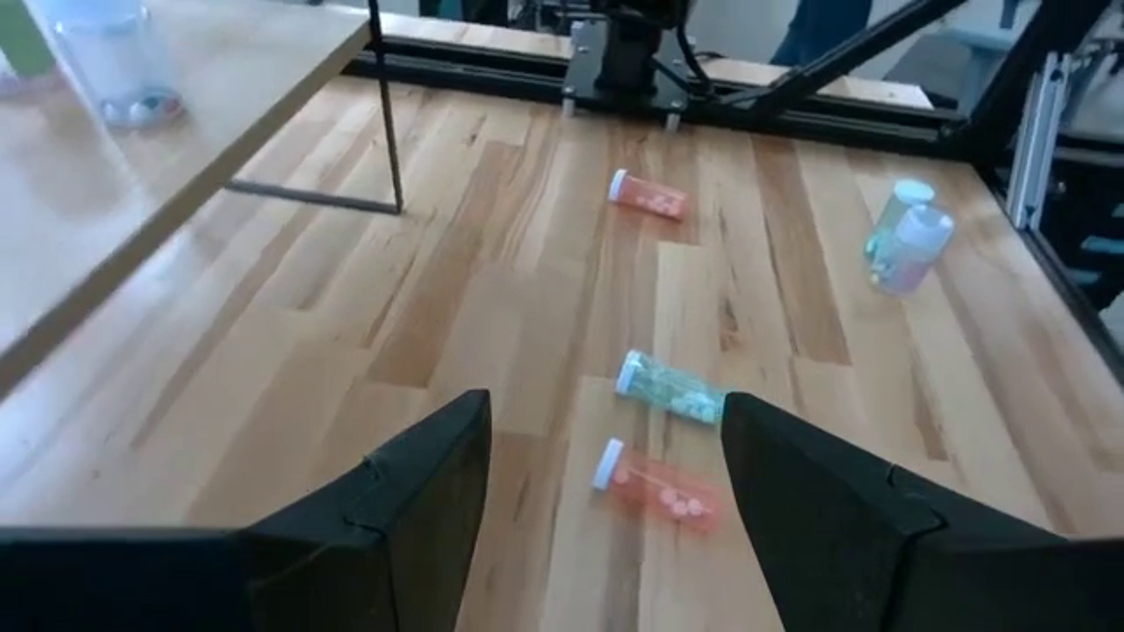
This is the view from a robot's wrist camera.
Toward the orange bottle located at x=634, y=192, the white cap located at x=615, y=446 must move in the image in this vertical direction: up.
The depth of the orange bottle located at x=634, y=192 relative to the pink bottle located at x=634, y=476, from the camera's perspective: farther.
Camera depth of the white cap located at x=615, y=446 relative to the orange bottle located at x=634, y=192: closer.
